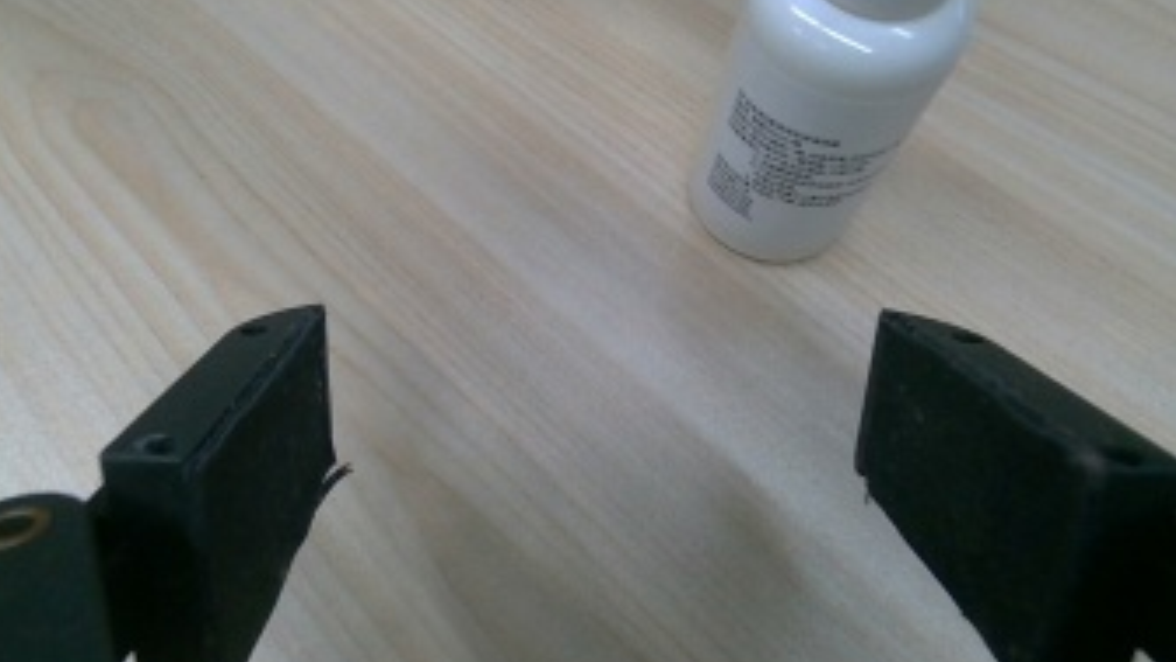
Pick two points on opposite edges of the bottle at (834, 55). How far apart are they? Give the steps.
Physical size ≈ 2.8 cm
Opposite edges: (739, 29), (938, 84)
Apparent size = √((938 - 739)² + (84 - 29)²) = 206 px
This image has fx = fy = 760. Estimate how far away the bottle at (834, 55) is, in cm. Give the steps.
Depth = focal length × physical size / apparent size = 760 × 2.8 / 206 = 10.3 cm
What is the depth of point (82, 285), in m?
0.141
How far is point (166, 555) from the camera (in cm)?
6.1
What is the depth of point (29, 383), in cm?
13.2
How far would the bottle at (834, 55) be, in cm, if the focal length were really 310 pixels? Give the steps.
Depth = focal length × physical size / apparent size = 310 × 2.8 / 206 = 4.2 cm
